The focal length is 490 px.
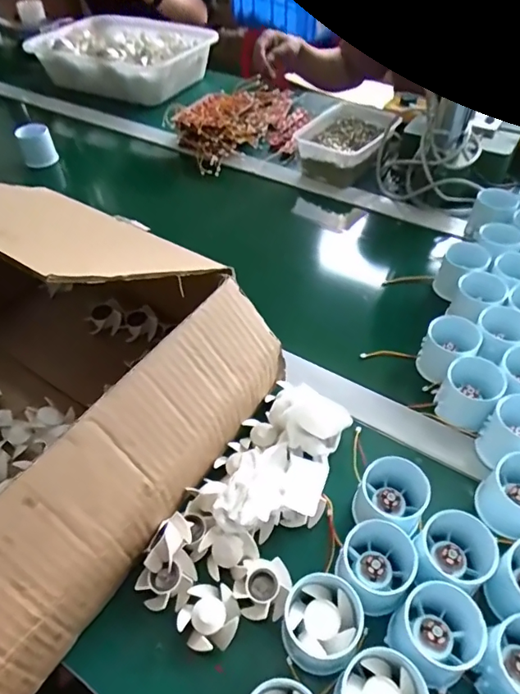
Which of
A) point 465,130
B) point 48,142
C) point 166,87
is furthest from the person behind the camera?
point 166,87

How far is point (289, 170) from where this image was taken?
831mm

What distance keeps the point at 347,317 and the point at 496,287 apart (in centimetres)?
190.4

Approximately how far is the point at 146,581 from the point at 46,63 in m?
1.116

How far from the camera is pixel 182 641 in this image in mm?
360

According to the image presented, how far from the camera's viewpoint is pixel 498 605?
0.358 meters

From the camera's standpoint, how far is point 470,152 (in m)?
0.712

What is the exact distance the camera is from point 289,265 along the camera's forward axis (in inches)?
89.17

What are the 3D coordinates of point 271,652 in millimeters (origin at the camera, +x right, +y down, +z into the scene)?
(9, 220, 352)

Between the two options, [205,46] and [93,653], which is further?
[205,46]

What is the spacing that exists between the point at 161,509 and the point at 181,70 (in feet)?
3.169

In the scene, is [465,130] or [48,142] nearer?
[465,130]

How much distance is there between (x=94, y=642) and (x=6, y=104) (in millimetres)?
1321

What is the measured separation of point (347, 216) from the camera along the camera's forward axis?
836mm

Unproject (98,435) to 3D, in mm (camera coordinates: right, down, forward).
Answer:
(-114, 63, 347)

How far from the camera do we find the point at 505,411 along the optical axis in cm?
43.1

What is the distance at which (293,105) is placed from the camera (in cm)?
98.9

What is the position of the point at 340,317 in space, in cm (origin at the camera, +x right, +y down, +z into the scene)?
(40.3, -14.9, 243.7)

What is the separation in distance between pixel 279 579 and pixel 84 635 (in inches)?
5.90

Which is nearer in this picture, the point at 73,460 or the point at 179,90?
the point at 73,460

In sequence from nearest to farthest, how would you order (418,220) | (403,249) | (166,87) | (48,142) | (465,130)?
(465,130)
(418,220)
(48,142)
(166,87)
(403,249)

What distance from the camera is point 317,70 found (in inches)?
45.67

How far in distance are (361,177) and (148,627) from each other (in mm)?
672
